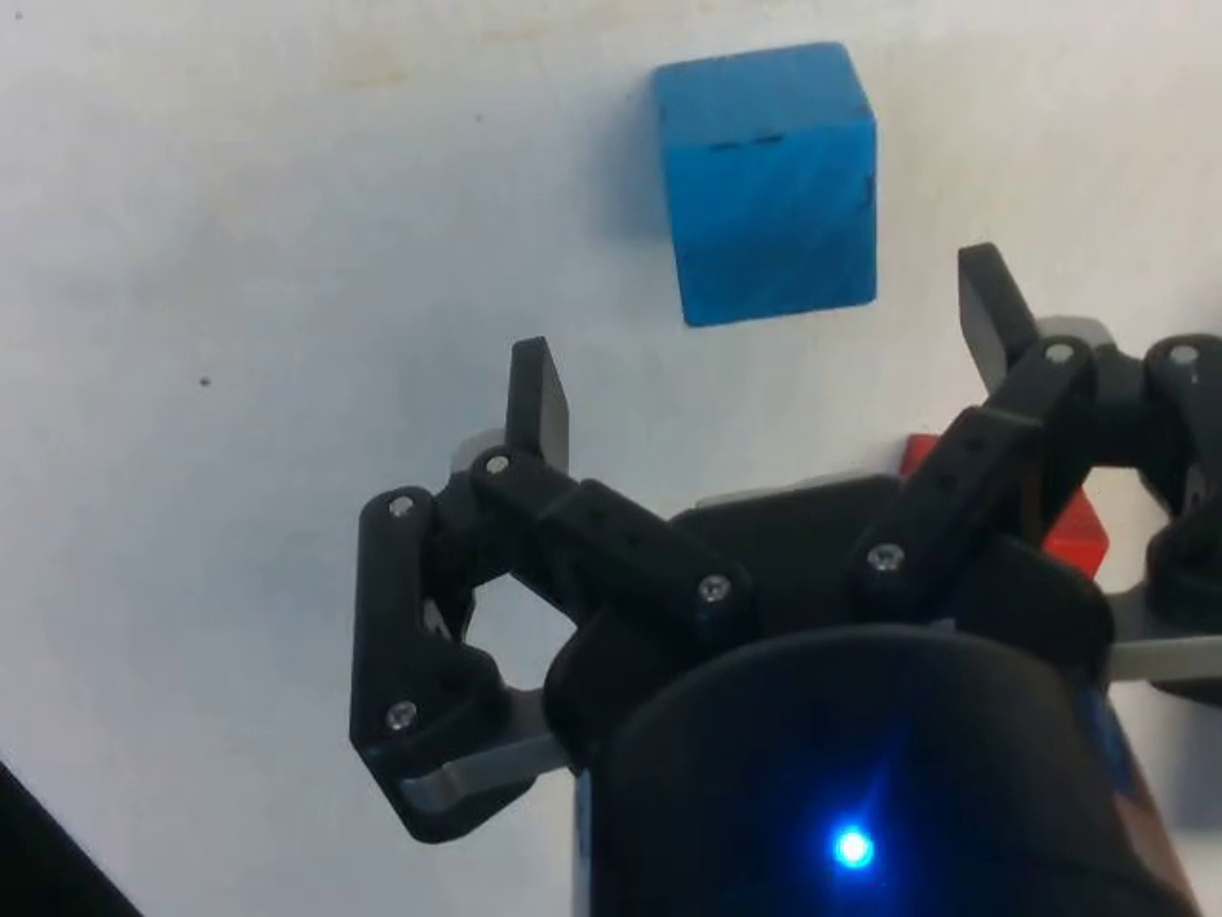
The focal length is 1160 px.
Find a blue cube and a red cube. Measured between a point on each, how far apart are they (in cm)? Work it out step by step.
Blue cube: pixel (770, 151), depth ≈ 26.1 cm
Red cube: pixel (1075, 539), depth ≈ 34.4 cm
Difference across the image ≈ 13.6 cm
Depth difference = 34.4 - 26.1 = 8.3 cm
Straight-line distance = √(difference across the image² + depth difference²) = √(13.6² + 8.3²) = 15.9 cm
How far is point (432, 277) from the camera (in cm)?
34.3
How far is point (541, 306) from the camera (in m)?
0.35
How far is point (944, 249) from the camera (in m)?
0.34
